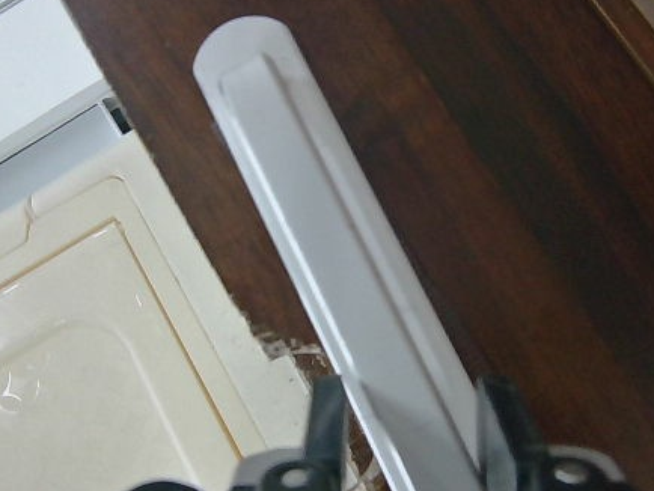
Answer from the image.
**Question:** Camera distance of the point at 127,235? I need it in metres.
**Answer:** 0.328 metres

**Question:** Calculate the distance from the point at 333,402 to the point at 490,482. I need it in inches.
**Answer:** 1.3 inches

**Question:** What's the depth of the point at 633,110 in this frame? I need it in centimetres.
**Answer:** 28.9 centimetres

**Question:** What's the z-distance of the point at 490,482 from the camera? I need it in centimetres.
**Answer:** 13.4 centimetres

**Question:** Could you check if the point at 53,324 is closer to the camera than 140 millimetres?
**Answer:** No

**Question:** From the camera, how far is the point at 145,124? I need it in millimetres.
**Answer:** 190 millimetres

